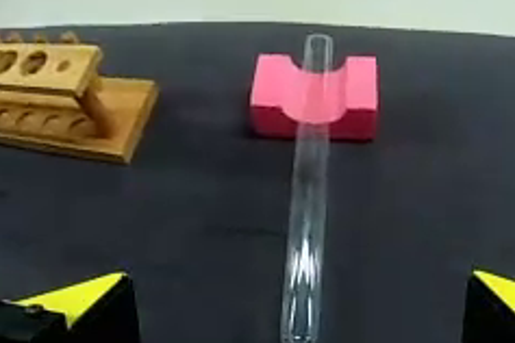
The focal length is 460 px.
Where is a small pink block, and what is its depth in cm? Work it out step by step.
Pixel: (348, 111)
Endpoints: (250, 96), (376, 99)
Size in pixels = sqrt((376 - 250)**2 + (99 - 96)**2) = 126 px
Real size ~ 7.8 cm
Distance = focal length * real size / size in pixels = 460 * 7.8 / 126 = 28.5 cm
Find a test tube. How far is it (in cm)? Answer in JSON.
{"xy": [300, 324], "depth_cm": 23.5}
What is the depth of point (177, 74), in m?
0.35
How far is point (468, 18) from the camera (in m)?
1.53
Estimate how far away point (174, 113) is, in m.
0.33
